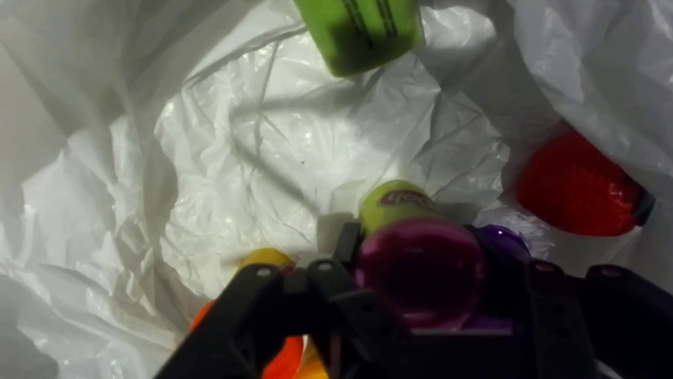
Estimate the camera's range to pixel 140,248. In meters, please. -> 0.195 metres.
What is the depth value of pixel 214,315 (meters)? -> 0.100 metres.
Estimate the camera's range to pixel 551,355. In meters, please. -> 0.078 metres.
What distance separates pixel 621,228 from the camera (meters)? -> 0.151 metres.
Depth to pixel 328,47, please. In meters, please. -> 0.136 metres.
